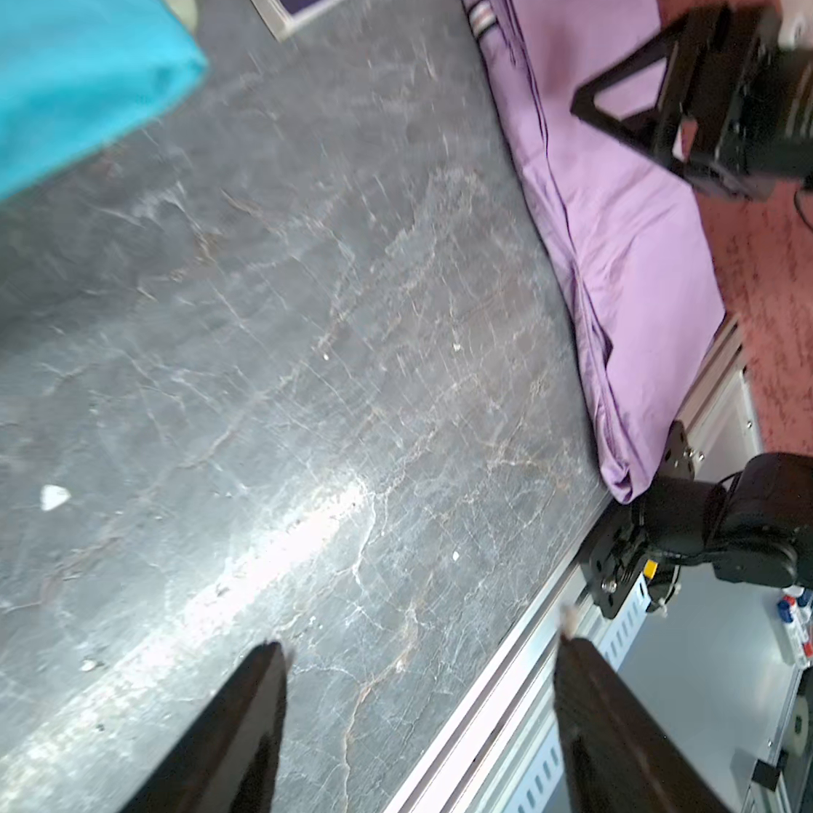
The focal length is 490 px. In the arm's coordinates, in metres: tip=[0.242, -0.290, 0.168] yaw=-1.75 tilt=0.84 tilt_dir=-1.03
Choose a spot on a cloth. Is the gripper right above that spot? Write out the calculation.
Cloth: pixel (564, 13)
Where the gripper would land: (196, 521)
Error right in the image ≈ 0.236 m
Error up in the image ≈ 0.312 m
Image right, in the arm's axes = (cos(yaw), sin(yaw)) = (cos(-1.75), sin(-1.75)) = (-0.178, -0.984)
Image up, in the arm's axes = (-sin(yaw), cos(yaw)) = (0.984, -0.178)
Move = error right × image right + error up × image up = 0.236 × (-0.178, -0.984) + 0.312 × (0.984, -0.178) = (0.265, -0.288) m
Target = tip + move = (0.242, -0.290) + (0.265, -0.288) = (0.507, -0.578) m
Distance to move = √(0.265² + (-0.288)²) = 0.391 m
Lined up (within 0.02 m)? 0.391 ≥ 0.02, so no
